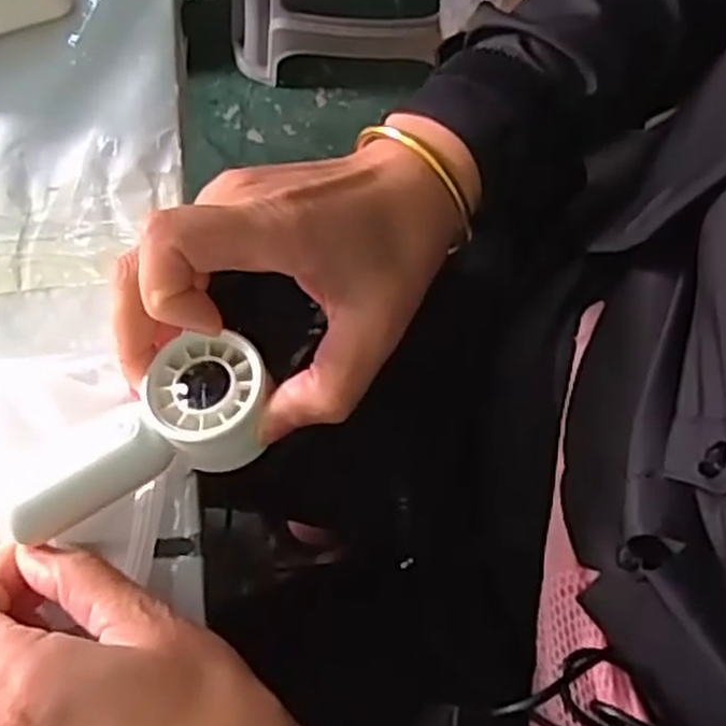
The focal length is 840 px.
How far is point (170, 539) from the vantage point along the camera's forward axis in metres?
0.34

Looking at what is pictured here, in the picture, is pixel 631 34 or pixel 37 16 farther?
pixel 37 16

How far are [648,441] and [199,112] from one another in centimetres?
98.2

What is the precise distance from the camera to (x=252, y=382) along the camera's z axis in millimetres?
308

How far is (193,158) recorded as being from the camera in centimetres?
113.5

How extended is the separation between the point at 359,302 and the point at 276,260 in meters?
0.04

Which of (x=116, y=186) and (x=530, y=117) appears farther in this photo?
(x=116, y=186)

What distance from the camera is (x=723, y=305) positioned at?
24.6cm

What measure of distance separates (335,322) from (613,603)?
0.15 meters

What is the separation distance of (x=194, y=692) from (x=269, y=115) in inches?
39.70

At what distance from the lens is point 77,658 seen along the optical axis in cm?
25.7

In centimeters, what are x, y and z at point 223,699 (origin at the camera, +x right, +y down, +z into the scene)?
(-4.5, 10.4, 26.8)

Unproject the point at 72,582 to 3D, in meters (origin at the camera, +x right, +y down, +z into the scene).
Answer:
(-0.103, 0.077, 0.293)

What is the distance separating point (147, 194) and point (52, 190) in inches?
1.73

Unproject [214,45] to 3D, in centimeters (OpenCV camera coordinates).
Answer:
(-21.9, -46.8, 117.8)

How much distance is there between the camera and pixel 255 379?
308mm

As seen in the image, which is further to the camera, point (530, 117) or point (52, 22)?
point (52, 22)

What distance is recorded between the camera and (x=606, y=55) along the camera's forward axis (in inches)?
13.25

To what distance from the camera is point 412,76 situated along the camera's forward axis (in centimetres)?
116.2

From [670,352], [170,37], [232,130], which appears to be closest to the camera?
[670,352]

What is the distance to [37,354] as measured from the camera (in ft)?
1.15

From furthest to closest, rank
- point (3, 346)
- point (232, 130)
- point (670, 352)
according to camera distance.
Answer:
1. point (232, 130)
2. point (3, 346)
3. point (670, 352)

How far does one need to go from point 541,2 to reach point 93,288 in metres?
0.23
